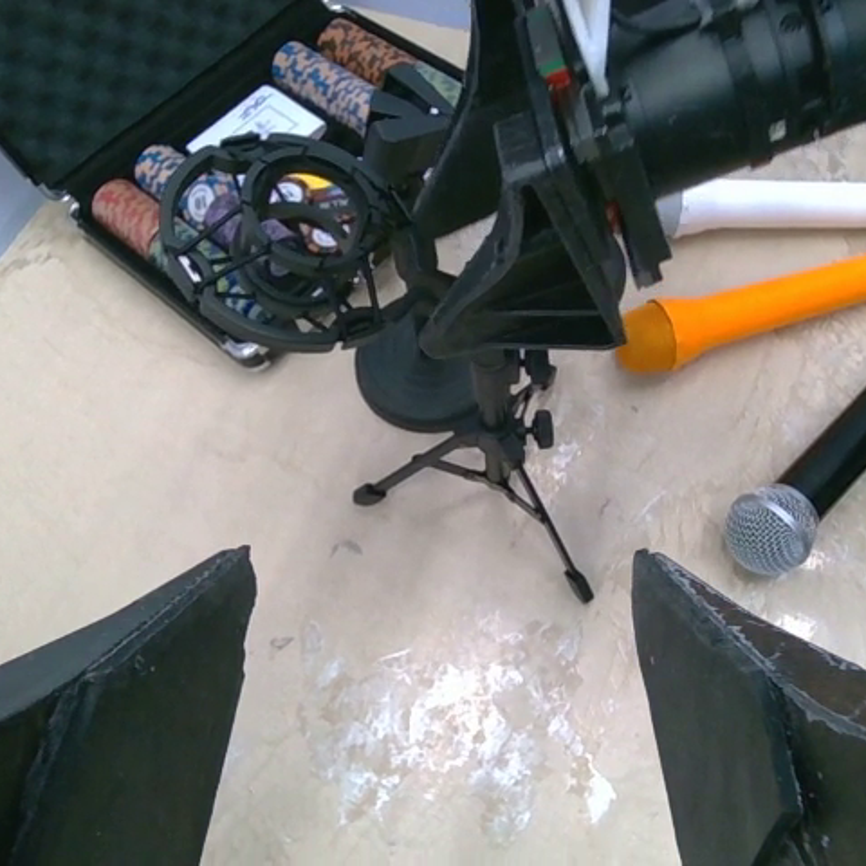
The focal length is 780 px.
Q1. Which way should I jog the tool to line it up with the tripod at (491, 451), left or right?
[1] right
[2] left
A1. [1] right

Q2. The tripod at (491, 451): how far in front of the fingers, along the direction the hand points?
[1] 40.9 cm
[2] 5.3 cm
[3] 20.7 cm
[4] 10.5 cm
A2. [3] 20.7 cm

